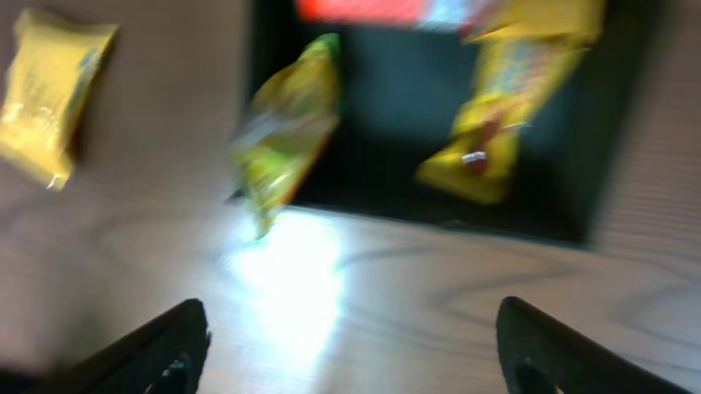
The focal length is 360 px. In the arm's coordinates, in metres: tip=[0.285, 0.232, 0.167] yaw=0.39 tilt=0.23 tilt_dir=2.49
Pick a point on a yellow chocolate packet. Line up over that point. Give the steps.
Yellow chocolate packet: pixel (61, 47)
Where the gripper would land: (371, 214)
Gap right in the picture ≈ -0.217 m
Gap up in the picture ≈ 0.099 m
Picture right, in the arm's axes = (cos(yaw), sin(yaw)) = (cos(0.39), sin(0.39)) = (0.925, 0.380)
Picture up, in the arm's axes = (-sin(yaw), cos(yaw)) = (-0.380, 0.925)
Move = gap right × picture right + gap up × picture up = -0.217 × (0.925, 0.380) + 0.099 × (-0.380, 0.925) = (-0.238, 0.009) m
New position = tip + move = (0.285, 0.232) + (-0.238, 0.009) = (0.047, 0.241) m
Length of the move = √((-0.238)² + 0.009²) = 0.238 m
Lined up already (within 0.02 m)? 0.238 ≥ 0.02, so no
